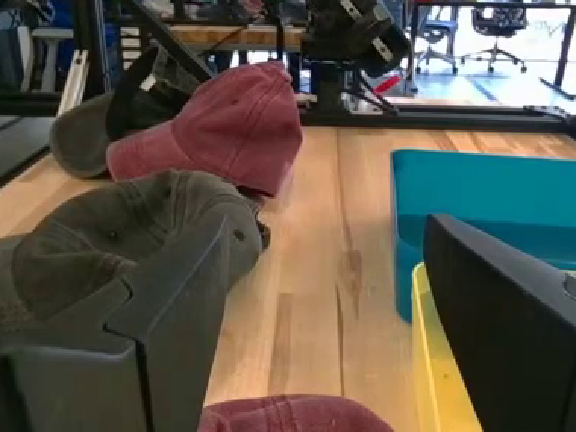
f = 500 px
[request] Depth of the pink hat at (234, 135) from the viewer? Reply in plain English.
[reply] About 0.503 m from the camera.
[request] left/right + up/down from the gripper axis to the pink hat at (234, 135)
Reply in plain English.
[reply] Move 0.068 m left and 0.098 m down.
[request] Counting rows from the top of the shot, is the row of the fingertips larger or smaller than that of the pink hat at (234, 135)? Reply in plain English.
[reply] The row number is larger for the fingertips.
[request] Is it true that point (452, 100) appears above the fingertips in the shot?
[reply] Yes.
